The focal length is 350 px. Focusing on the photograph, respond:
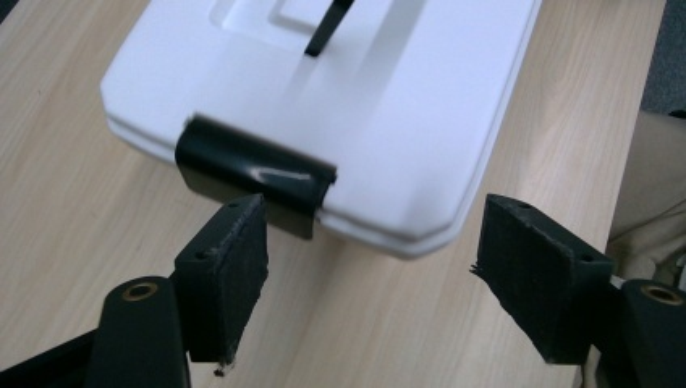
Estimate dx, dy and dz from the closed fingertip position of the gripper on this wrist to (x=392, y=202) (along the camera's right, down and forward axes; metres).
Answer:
(0.010, -0.004, 0.029)

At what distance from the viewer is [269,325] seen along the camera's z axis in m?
0.267

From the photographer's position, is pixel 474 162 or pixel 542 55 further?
pixel 542 55

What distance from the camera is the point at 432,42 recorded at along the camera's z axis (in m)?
0.161

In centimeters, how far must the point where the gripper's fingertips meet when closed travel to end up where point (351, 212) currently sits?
3.0

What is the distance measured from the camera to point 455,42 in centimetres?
16.0

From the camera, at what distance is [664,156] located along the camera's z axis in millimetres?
371

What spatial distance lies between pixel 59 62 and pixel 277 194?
351mm

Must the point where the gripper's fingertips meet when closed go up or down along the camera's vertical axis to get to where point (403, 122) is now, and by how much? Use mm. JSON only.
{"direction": "up", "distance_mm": 39}

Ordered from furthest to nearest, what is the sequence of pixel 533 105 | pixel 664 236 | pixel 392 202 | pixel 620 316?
pixel 664 236 → pixel 533 105 → pixel 392 202 → pixel 620 316

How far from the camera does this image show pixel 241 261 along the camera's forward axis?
0.080 m

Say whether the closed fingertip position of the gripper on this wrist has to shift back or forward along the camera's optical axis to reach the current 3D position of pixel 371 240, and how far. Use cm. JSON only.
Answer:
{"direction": "forward", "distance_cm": 3.4}

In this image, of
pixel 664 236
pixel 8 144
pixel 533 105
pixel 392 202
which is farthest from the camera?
pixel 664 236

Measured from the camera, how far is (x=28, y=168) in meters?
0.318

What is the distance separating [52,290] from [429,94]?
1.079 feet

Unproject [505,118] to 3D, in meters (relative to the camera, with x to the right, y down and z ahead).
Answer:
(0.139, -0.065, 0.301)

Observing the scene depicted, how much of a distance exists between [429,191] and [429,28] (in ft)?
0.259

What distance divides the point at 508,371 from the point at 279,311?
0.569 ft

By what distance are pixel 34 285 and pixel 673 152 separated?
2.044ft

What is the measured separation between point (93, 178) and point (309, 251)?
20.8 cm

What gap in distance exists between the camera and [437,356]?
0.838ft

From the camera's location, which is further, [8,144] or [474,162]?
[8,144]

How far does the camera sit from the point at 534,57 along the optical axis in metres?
0.315

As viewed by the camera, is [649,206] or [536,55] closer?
[536,55]

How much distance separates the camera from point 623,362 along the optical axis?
2.40 inches

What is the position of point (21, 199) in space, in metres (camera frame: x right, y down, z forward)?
(-0.286, 0.005, 0.310)

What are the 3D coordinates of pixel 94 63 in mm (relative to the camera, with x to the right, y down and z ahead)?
(-245, -129, 343)
